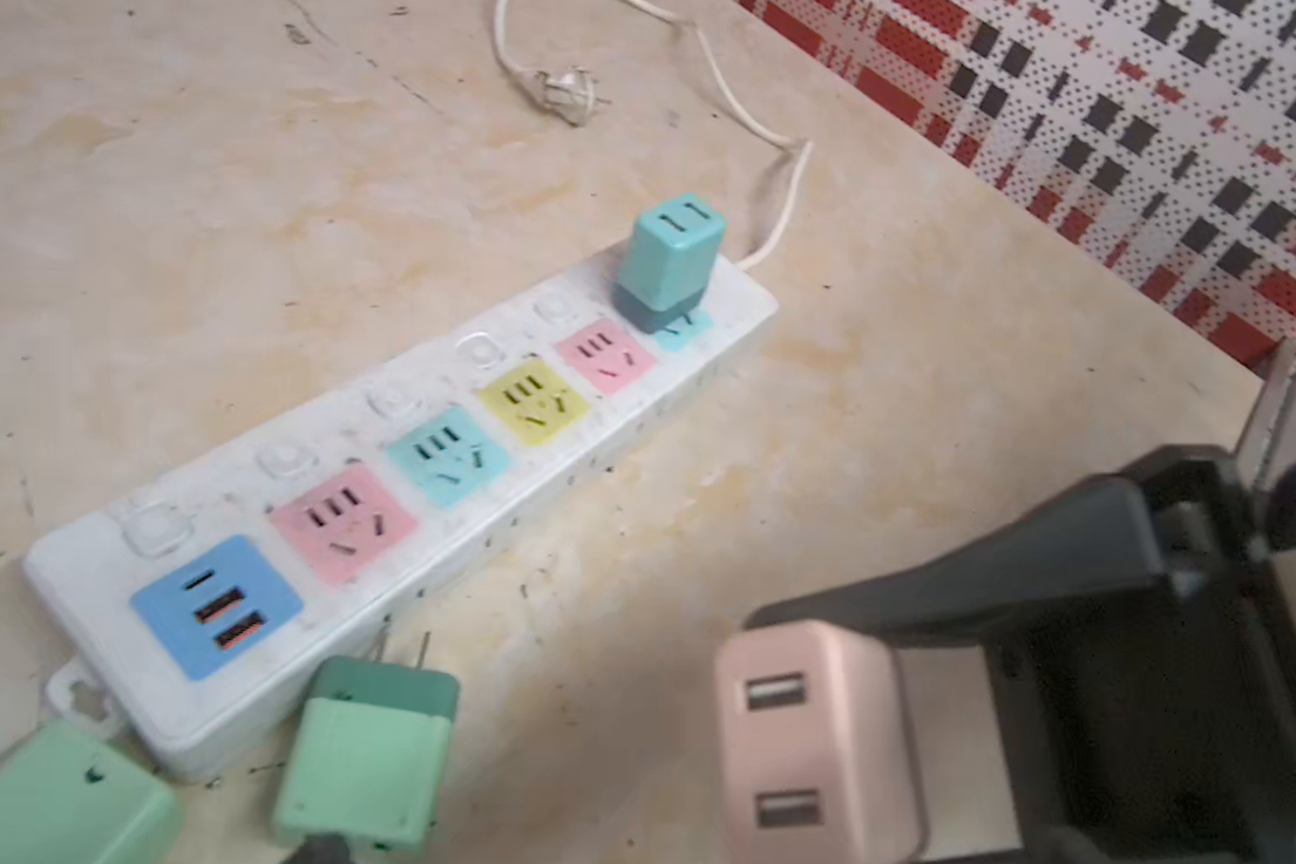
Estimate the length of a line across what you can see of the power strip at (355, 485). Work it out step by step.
Physical size ≈ 22.6 cm
Endpoints: (98, 678), (612, 293)
Size in pixels = √((612 − 98)² + (678 − 293)²) = 642 px
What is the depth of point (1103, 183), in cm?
63.4
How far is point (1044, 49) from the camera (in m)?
0.621
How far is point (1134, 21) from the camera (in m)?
0.578
